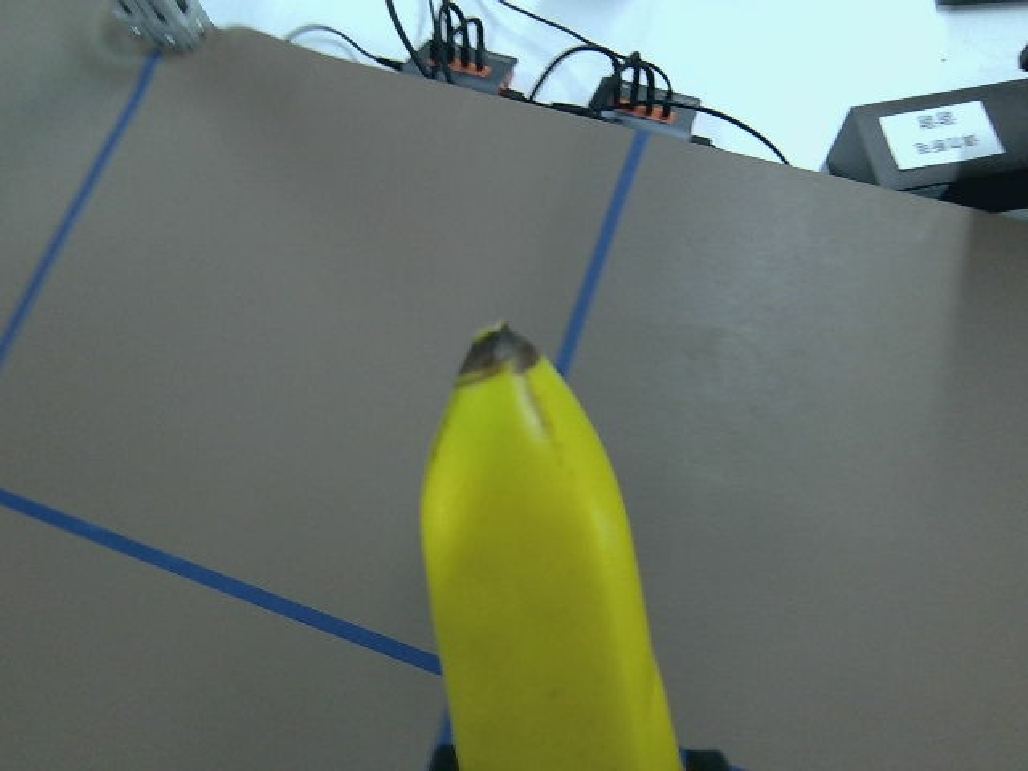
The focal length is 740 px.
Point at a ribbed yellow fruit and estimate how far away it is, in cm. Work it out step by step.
Position in the image: (554, 689)
Opposite edges: (428, 577), (630, 541)
Apparent span = √((630 − 428)² + (577 − 541)²) = 205 px
Real span ≈ 3.4 cm
Distance from the camera = focal length × real span / apparent span = 740 × 3.4 / 205 = 12.3 cm
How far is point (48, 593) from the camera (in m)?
0.539
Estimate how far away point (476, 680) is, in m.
0.120
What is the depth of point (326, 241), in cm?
58.7
